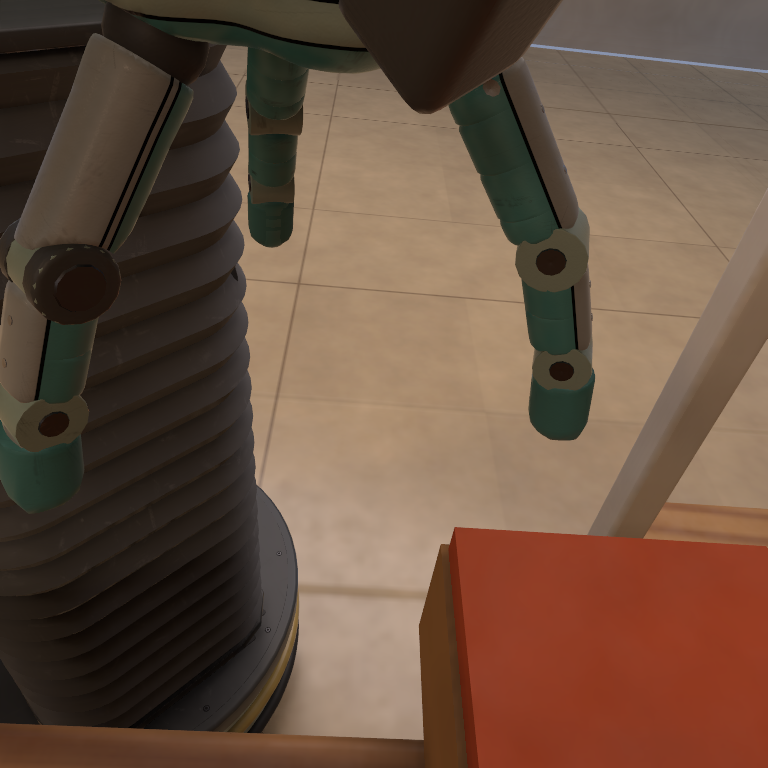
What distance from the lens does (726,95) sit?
4.430m

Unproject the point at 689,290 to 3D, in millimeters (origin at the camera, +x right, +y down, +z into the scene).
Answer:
(1108, -339, 2274)

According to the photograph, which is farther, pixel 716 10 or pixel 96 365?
pixel 716 10

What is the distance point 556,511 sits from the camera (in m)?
1.439

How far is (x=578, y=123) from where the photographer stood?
3617mm

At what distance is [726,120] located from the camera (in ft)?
12.994

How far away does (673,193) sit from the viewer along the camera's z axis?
9.703ft

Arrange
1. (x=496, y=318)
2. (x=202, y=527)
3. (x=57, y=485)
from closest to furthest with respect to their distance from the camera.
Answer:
1. (x=57, y=485)
2. (x=202, y=527)
3. (x=496, y=318)

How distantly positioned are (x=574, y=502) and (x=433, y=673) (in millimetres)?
1207

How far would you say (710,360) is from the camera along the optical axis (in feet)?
2.461

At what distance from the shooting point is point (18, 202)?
36.4 cm

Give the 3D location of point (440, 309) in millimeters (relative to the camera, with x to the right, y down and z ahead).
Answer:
(182, -240, 2020)

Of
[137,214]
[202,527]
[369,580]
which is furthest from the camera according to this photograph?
[369,580]

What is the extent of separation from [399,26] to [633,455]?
93.9 cm

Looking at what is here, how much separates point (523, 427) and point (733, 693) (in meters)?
1.378

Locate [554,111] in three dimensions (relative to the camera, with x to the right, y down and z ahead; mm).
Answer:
(1018, -1627, 3745)

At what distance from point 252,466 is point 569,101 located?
3945mm

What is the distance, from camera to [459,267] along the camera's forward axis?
88.00 inches

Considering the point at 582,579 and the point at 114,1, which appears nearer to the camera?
the point at 114,1

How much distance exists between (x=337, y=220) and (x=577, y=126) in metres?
1.920

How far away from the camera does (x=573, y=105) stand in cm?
387.7

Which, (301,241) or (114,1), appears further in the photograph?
(301,241)

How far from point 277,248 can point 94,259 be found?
2.156m
